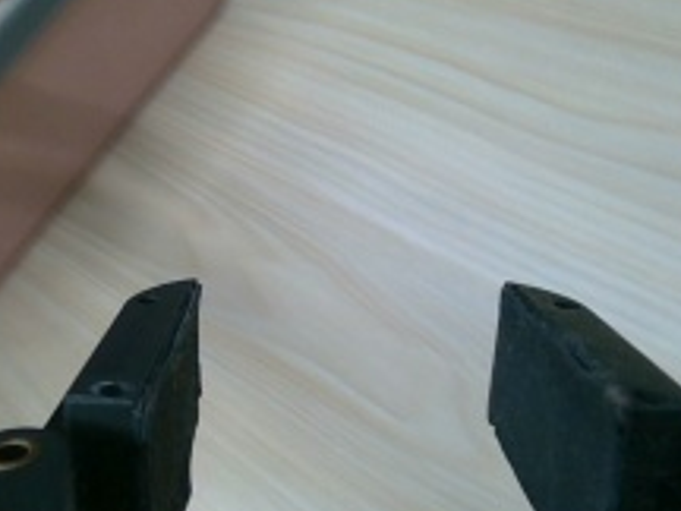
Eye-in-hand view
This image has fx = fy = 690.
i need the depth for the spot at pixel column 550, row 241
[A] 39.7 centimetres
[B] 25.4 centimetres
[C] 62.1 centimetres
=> B
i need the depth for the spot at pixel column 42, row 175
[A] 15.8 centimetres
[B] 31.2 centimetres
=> B
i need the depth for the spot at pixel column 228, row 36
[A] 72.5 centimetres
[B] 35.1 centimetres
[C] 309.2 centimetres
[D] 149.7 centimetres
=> B
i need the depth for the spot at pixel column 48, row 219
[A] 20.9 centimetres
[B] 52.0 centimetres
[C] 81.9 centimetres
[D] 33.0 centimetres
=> D
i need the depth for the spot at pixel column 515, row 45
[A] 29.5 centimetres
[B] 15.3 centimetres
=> A
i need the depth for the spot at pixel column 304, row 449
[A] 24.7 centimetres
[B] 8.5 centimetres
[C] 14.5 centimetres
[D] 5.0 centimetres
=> A
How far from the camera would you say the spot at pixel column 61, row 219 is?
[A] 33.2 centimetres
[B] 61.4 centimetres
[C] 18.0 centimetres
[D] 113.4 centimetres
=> A
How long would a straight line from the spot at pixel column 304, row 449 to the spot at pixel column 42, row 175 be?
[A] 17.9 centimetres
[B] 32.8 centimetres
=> A
